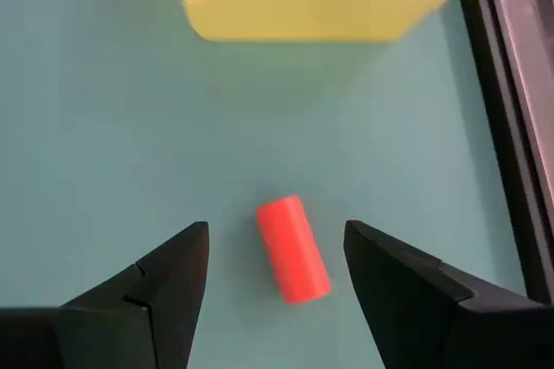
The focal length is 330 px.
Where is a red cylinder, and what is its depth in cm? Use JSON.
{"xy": [294, 257], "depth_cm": 20.4}
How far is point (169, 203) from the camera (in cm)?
22.9
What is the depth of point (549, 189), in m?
0.242
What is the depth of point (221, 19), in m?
0.223
